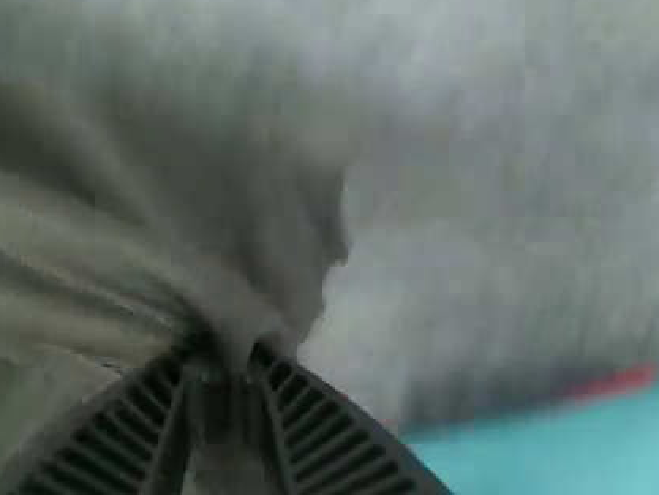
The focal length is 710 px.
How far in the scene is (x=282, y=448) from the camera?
0.344 ft

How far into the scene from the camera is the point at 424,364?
0.911 feet

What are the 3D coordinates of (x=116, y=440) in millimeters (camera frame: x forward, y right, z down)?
(102, -31, 28)

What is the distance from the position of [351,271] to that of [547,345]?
8.4cm

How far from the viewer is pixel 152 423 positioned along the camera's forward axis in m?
0.11

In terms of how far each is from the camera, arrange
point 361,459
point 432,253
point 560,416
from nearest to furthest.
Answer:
point 361,459
point 560,416
point 432,253

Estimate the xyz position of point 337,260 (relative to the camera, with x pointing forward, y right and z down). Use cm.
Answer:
(27.0, 0.3, 0.5)

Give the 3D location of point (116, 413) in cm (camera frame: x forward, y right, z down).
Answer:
(10.7, -3.2, 2.5)

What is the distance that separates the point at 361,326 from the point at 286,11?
4.77 inches

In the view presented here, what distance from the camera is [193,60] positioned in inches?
10.15

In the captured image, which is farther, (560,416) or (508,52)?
(508,52)

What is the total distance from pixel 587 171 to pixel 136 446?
9.16 inches

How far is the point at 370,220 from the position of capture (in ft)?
0.89

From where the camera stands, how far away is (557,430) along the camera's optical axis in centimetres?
23.9

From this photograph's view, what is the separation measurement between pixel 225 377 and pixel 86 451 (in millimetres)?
34

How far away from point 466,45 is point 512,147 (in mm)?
43

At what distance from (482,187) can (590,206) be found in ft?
0.15

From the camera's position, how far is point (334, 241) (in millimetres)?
269

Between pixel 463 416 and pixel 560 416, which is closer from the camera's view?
pixel 560 416

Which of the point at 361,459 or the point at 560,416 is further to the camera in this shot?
the point at 560,416

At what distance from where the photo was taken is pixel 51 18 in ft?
0.81

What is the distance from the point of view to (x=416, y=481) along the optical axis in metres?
0.10

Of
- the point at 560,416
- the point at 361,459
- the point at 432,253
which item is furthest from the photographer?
the point at 432,253
